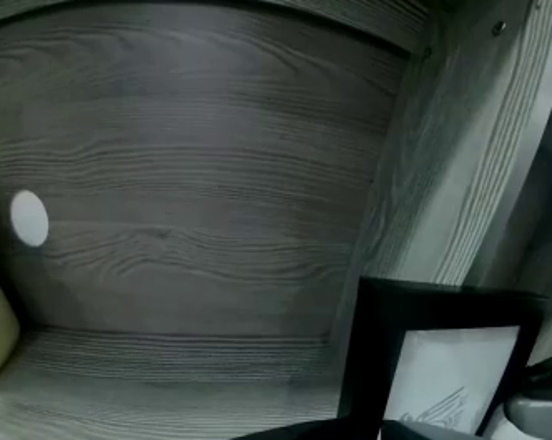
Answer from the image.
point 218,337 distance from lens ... 25cm.
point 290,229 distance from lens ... 22cm.
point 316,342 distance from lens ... 24cm.
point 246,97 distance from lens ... 19cm.
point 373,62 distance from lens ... 18cm.
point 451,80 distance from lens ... 12cm.
